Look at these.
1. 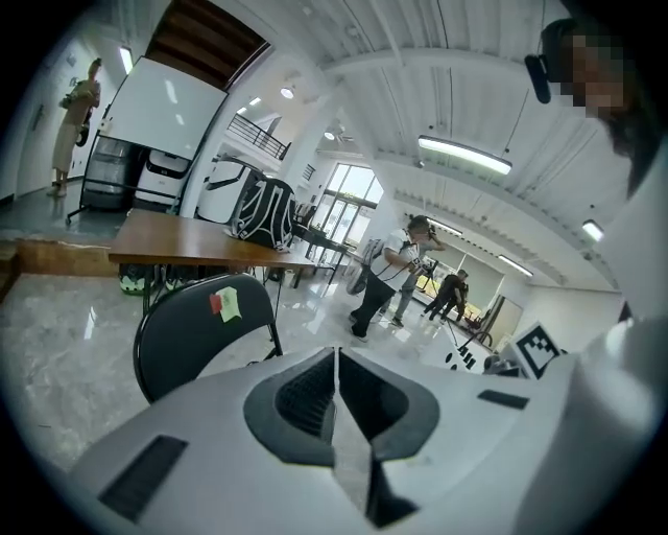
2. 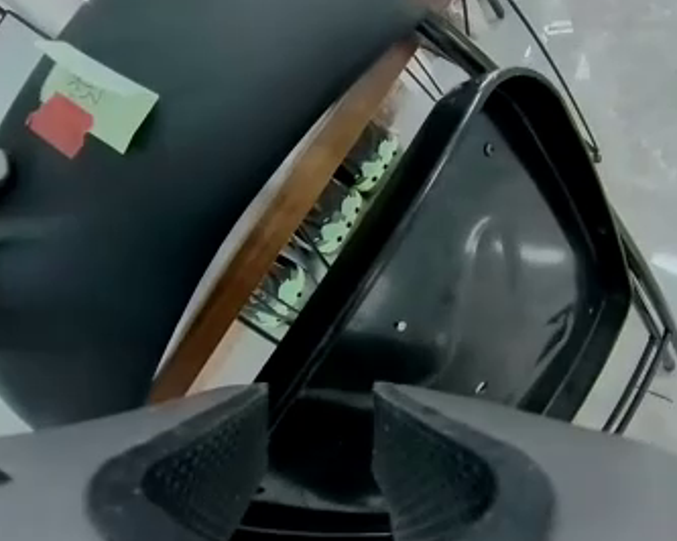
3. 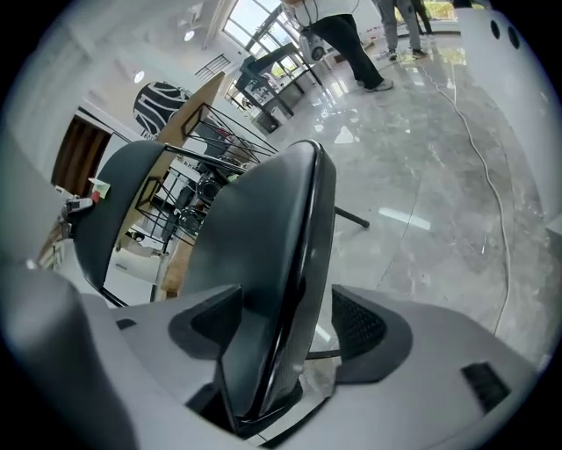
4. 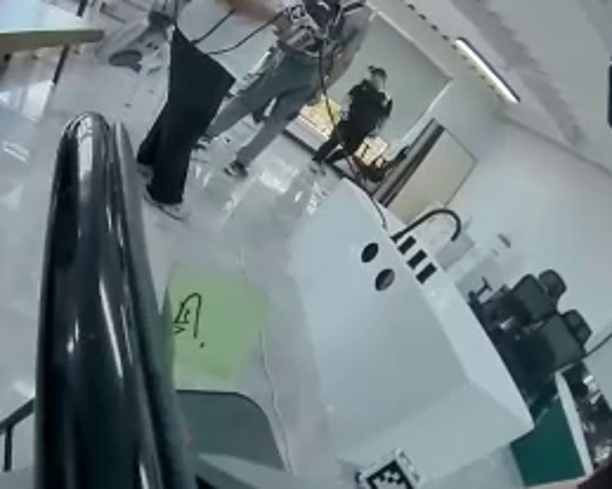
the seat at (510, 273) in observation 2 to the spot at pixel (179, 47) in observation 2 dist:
1.0ft
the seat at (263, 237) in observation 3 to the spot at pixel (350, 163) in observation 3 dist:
2.3ft
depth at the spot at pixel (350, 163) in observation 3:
2.0ft
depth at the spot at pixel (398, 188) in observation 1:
13.0ft
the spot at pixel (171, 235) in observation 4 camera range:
5.2ft
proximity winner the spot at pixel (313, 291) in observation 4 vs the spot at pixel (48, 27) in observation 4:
The spot at pixel (48, 27) in observation 4
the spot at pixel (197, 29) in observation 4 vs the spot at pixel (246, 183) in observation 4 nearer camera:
The spot at pixel (197, 29) in observation 4
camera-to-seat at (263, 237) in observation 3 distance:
0.4ft
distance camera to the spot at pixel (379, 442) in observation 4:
4.2ft
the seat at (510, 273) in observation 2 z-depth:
0.8ft
